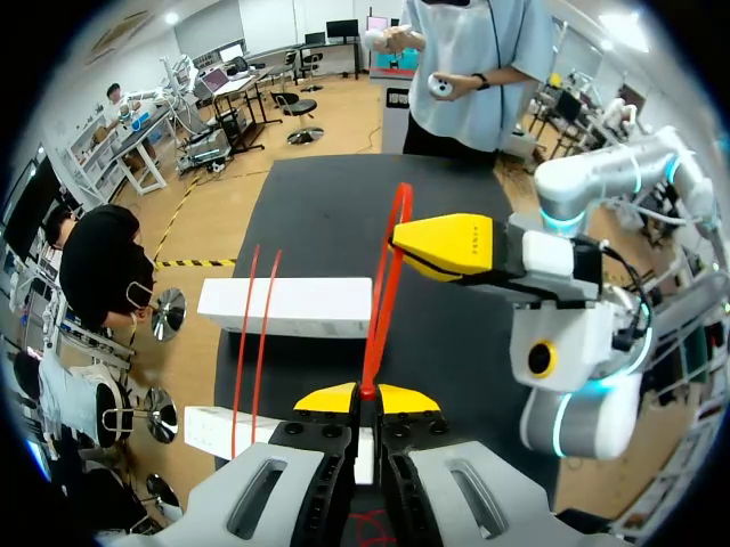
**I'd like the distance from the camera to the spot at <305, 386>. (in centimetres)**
Approximately 37.1 cm.

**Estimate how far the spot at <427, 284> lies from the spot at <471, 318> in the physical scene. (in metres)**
I'd say 0.109 m.

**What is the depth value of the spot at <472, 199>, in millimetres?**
It's roughly 570 mm from the lens.

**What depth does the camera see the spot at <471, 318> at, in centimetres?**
Its depth is about 42.7 cm.

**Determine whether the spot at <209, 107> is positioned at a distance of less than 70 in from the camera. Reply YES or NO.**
NO

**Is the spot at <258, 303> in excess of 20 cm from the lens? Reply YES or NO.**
YES

